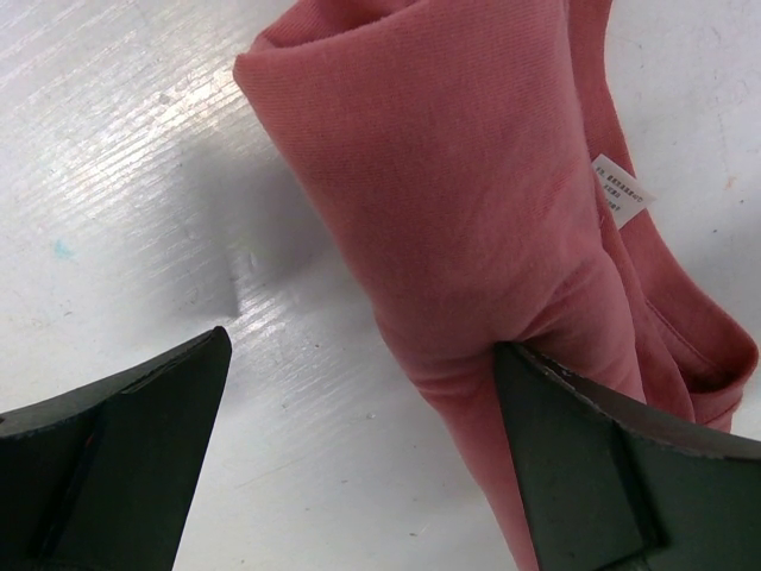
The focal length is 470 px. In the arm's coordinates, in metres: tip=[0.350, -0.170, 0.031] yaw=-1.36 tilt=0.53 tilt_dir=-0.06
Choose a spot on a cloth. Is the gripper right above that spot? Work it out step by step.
Cloth: at (440, 125)
Where the gripper would land: (353, 314)
Offset right in the image: about 0.015 m
Offset up in the image: about 0.067 m
Image right, in the arm's axes = (cos(yaw), sin(yaw)) = (cos(-1.36), sin(-1.36)) = (0.209, -0.978)
Image up, in the arm's axes = (-sin(yaw), cos(yaw)) = (0.978, 0.209)
Move = offset right * image right + offset up * image up = 0.015 * (0.209, -0.978) + 0.067 * (0.978, 0.209) = (0.069, -0.001) m
New position = tip + move = (0.350, -0.170) + (0.069, -0.001) = (0.419, -0.171) m
Distance to move = sqrt(0.069^2 + (-0.001)^2) = 0.069 m
Lined up (within 0.02 m)? 0.069 >= 0.02, so no
